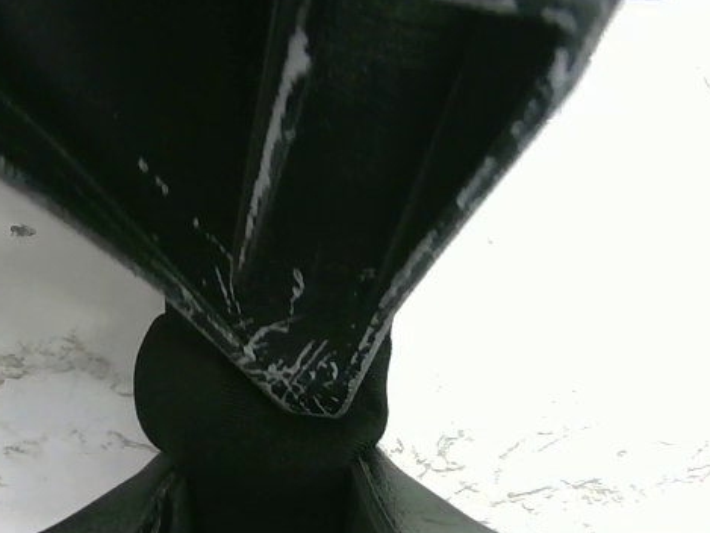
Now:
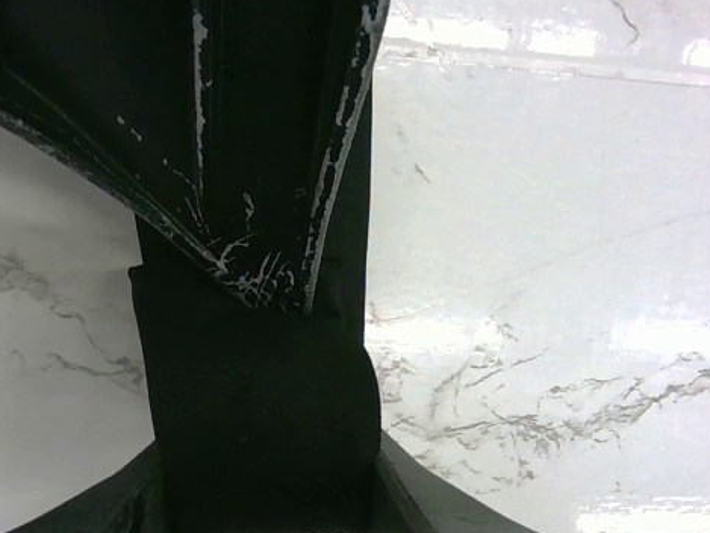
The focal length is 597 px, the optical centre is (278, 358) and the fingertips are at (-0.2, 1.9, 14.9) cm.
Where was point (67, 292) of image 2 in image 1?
[128, 372]
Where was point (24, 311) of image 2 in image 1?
[85, 391]
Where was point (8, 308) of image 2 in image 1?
[68, 388]
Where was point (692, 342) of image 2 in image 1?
out of view
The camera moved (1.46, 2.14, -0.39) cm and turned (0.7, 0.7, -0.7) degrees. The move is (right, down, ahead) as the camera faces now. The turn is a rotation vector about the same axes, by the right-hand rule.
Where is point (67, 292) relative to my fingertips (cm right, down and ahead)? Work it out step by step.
Match in image 1: (128, 372)
Lens distortion: small
Without the rotation = (128, 372) rotated by (-0.7, -0.7, 0.7) degrees = (120, 377)
Parallax in y = 377 - 292 = 85 px
Pixels from centre = 377 - 358 = 19 px
Depth = (focal length * move down - pixels from centre * move ahead) / parallax = (597 * 2.14 - 19 * (-0.39)) / 85 = (1277.58 - (-7.41)) / 85 = 1284.99 / 85 = 15.1 cm
Right of the camera = (x - centre x) * depth / focal length = (67 - 278) * 15.1 / 597 = -5.3 cm
Down from the camera = (y - centre y) * depth / focal length = (292 - 358) * 15.1 / 597 = -1.7 cm
Offset = (right, down, depth) - fingertips = (-5.3, -1.7, 15.1) - (-0.2, 1.9, 14.9) = (-5.1, -3.6, 0.2) cm
Would the fingertips close on that exact spot? no
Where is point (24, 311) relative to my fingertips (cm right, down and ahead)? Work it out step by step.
Match in image 1: (85, 391)
Lens distortion: small
Without the rotation = (85, 391) rotated by (-0.7, -0.7, 0.7) degrees = (76, 396)
Parallax in y = 396 - 311 = 85 px
Pixels from centre = 396 - 358 = 38 px
Depth = (focal length * move down - pixels from centre * move ahead) / parallax = (597 * 2.14 - 38 * (-0.39)) / 85 = (1277.58 - (-14.82)) / 85 = 1292.4 / 85 = 15.2 cm
Right of the camera = (x - centre x) * depth / focal length = (24 - 278) * 15.2 / 597 = -6.5 cm
Down from the camera = (y - centre y) * depth / focal length = (311 - 358) * 15.2 / 597 = -1.2 cm
Offset = (right, down, depth) - fingertips = (-6.5, -1.2, 15.2) - (-0.2, 1.9, 14.9) = (-6.3, -3.1, 0.3) cm
Would the fingertips close on that exact spot? no
